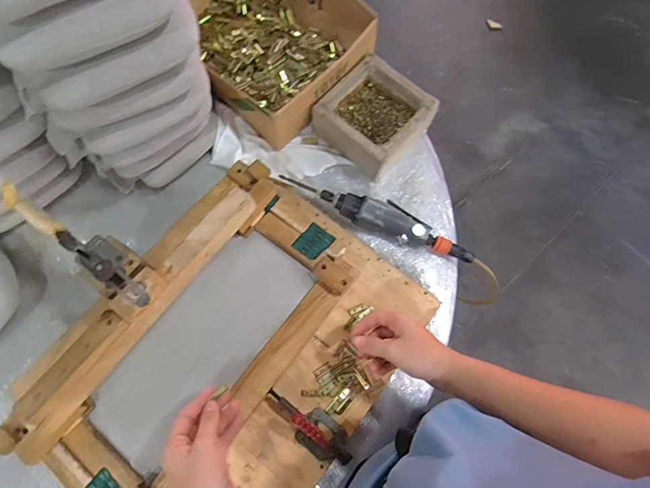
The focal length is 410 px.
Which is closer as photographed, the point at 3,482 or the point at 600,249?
the point at 3,482

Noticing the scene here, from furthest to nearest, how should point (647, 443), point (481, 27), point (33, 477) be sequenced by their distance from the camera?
1. point (481, 27)
2. point (33, 477)
3. point (647, 443)

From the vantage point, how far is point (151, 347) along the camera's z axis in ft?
1.983

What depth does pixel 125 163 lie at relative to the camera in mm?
611

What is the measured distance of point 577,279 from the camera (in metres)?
1.534

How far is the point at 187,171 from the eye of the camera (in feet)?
2.510

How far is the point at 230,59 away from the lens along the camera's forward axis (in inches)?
32.59

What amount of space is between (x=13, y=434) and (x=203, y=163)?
0.502m

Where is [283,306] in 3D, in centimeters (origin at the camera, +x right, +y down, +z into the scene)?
(-6.5, 9.8, 63.2)

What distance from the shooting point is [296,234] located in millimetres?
667

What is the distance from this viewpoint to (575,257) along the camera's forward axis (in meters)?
1.531

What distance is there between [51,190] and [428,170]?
67.4 cm

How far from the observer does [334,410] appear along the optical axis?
0.621m

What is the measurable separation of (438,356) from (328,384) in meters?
0.205

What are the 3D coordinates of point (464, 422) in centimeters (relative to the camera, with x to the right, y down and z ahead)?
(14.7, 18.8, 42.7)

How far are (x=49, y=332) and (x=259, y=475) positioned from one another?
0.412 meters

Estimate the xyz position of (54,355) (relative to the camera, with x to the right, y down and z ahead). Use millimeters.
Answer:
(-392, 162, 590)

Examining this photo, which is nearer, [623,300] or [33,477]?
[33,477]

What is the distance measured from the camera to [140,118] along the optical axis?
553mm

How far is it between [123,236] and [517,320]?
129.5cm

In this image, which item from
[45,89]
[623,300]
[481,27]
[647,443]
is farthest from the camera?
[481,27]

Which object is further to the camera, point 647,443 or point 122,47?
point 122,47

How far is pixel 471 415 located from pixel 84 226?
67.6 cm
